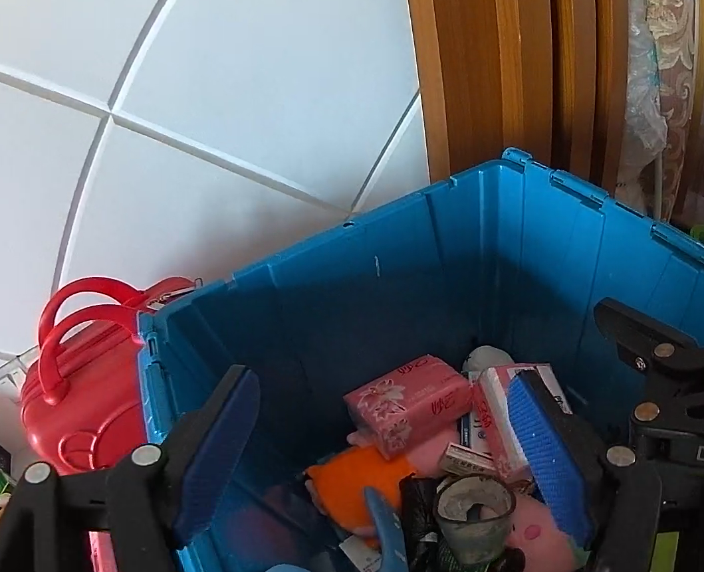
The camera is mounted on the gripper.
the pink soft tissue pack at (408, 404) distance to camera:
15.2 inches
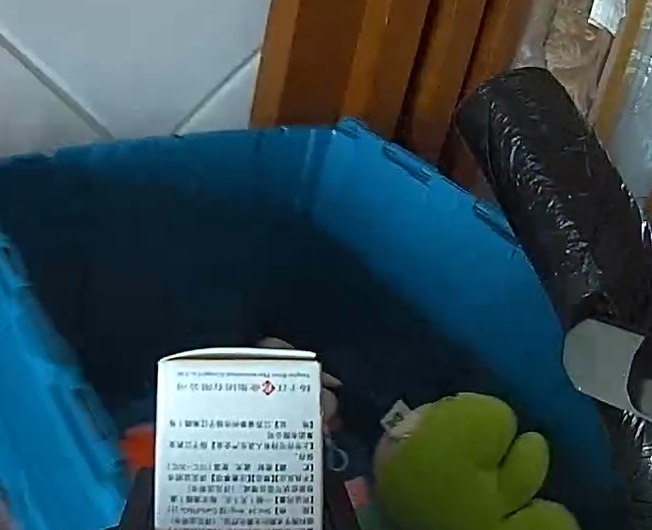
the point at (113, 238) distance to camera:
16.9 inches
